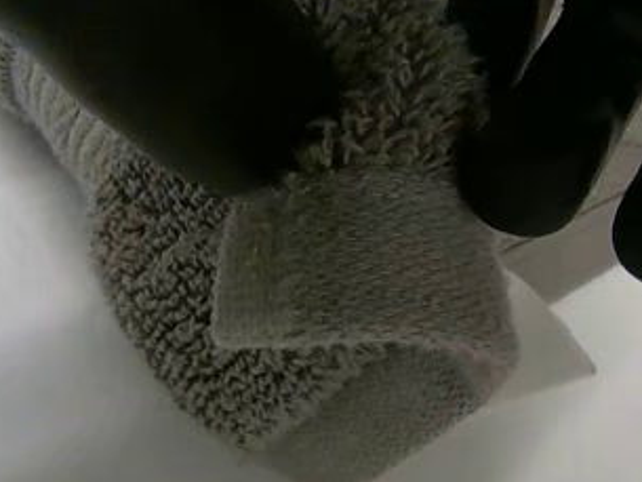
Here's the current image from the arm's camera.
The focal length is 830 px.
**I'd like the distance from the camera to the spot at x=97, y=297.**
Measured from the camera, the spot at x=97, y=297 is 18.2 centimetres away.

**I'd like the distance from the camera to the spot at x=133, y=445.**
The distance from the camera to the spot at x=133, y=445 is 16.5 centimetres.

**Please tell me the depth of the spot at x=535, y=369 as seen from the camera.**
The distance between the lens and the spot at x=535, y=369 is 22.5 centimetres.

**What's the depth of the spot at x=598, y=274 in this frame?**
Measured from the camera, the spot at x=598, y=274 is 26.3 centimetres away.

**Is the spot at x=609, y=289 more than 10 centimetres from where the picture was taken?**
Yes

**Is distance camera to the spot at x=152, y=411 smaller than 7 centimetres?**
No

